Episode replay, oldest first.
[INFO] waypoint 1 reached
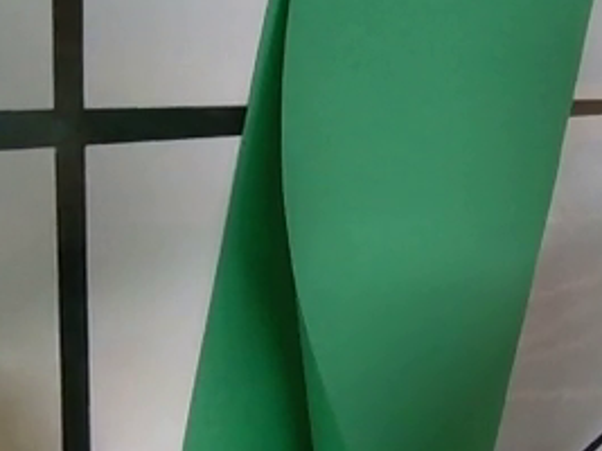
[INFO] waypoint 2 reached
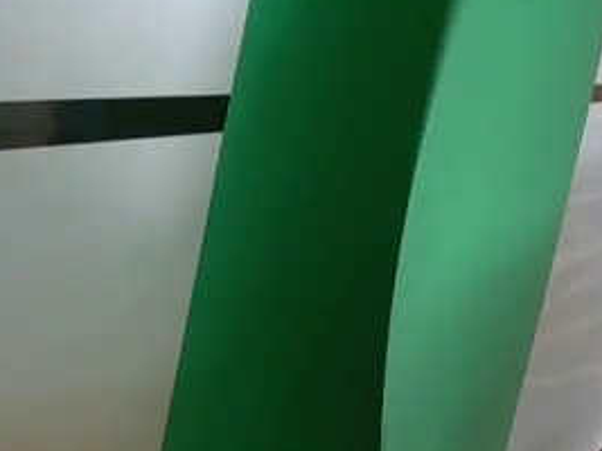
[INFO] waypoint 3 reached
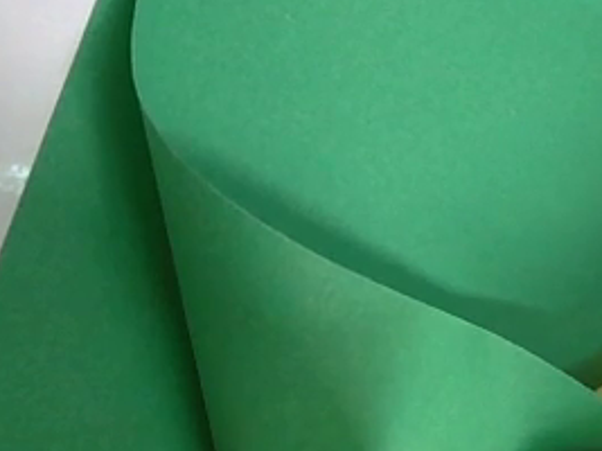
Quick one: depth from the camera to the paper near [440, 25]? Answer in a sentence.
Looking through the camera, the paper near [440, 25] is about 9.9 cm away.
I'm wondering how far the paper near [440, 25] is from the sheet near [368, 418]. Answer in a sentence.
The segment joining the sheet near [368, 418] and the paper near [440, 25] has a length of 4.4 cm.
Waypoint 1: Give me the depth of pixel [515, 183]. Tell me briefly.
Pixel [515, 183] has a depth from the camera of 18.7 cm.
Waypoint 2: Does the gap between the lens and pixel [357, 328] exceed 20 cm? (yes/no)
no
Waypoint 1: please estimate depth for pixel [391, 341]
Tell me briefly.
From the lens, pixel [391, 341] is about 15.4 cm away.
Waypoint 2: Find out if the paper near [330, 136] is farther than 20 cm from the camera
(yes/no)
no
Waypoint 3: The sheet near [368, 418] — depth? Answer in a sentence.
The sheet near [368, 418] lies at roughly 8.9 cm from the camera.
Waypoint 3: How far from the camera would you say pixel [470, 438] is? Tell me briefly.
From the lens, pixel [470, 438] is about 10.1 cm away.
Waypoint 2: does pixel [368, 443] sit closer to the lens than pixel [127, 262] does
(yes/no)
no
